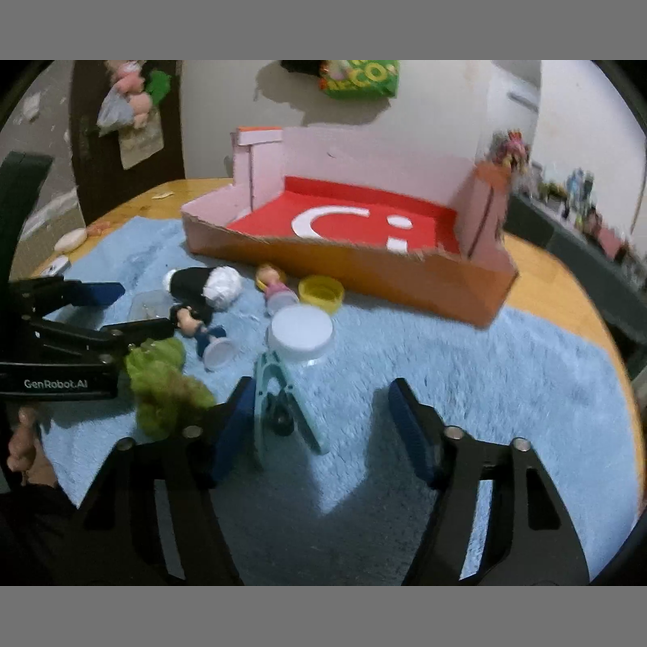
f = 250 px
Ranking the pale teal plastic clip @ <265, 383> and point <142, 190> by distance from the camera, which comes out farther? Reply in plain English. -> Point <142, 190> lies farther out.
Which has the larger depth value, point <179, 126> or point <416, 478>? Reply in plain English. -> point <179, 126>
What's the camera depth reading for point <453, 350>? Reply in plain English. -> Close to 14.6 cm.
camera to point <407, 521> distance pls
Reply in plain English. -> About 7.5 cm from the camera.
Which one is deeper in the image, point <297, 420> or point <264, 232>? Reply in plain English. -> Point <264, 232> is further.
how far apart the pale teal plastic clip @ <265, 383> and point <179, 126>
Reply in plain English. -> Close to 184.1 cm.
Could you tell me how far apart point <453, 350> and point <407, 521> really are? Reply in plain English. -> Around 10.9 cm, point to point.
